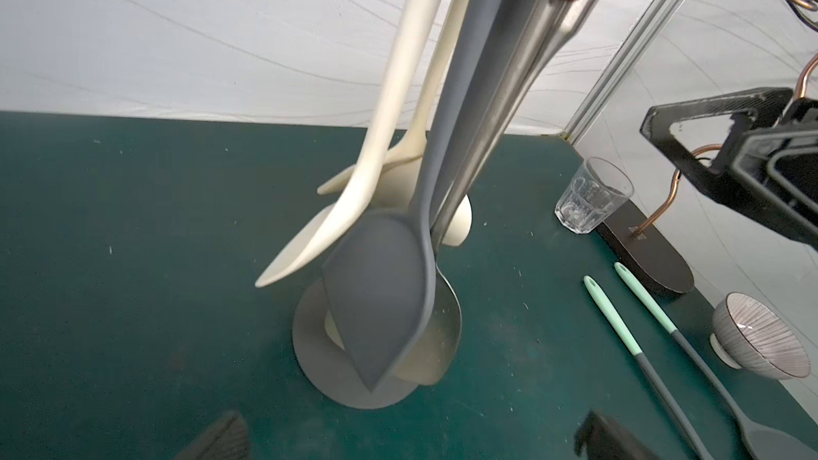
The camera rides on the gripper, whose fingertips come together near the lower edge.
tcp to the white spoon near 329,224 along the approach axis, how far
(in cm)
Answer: 12.5
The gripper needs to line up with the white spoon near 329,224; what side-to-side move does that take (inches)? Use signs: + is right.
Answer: -2.0
